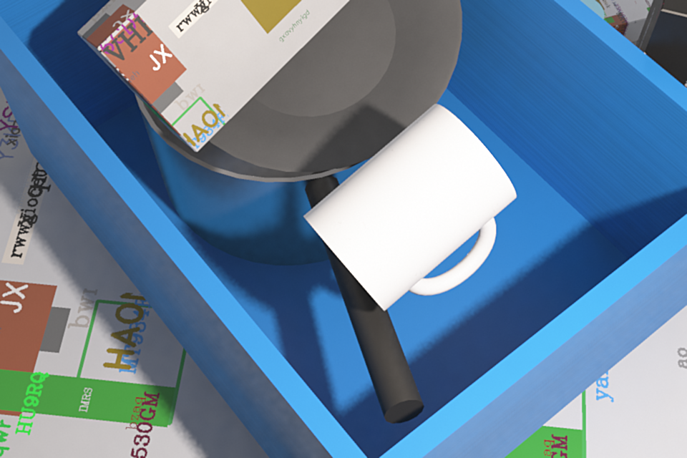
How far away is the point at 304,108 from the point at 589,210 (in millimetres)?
226

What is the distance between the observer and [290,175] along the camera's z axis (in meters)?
0.77

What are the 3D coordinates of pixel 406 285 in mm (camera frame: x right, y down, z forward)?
(33, 29, 535)

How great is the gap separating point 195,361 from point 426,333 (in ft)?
0.52

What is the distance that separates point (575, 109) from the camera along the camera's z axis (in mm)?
685

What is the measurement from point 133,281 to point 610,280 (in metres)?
0.34

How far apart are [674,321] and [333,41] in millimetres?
304

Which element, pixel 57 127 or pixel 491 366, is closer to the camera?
pixel 57 127

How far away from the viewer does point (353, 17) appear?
26.66 inches

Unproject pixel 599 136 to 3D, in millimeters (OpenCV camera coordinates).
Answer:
(169, -61, 680)

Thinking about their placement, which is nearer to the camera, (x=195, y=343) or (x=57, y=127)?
(x=57, y=127)

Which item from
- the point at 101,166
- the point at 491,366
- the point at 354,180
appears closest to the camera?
the point at 354,180

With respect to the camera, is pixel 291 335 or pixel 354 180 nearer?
pixel 354 180

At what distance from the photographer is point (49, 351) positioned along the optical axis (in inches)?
27.67

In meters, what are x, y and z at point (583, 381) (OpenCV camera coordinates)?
(0.153, 0.097, 0.656)

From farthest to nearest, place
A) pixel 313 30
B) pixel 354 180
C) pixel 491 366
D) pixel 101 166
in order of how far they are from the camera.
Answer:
pixel 491 366, pixel 313 30, pixel 101 166, pixel 354 180

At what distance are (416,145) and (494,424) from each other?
15.8 centimetres

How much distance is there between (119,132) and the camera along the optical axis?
790 mm

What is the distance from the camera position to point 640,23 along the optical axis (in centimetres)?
82.0

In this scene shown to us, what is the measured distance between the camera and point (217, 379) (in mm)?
659

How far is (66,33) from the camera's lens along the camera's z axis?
0.70 metres

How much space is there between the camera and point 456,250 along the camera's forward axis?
0.74m

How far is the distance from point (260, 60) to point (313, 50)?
0.06 meters
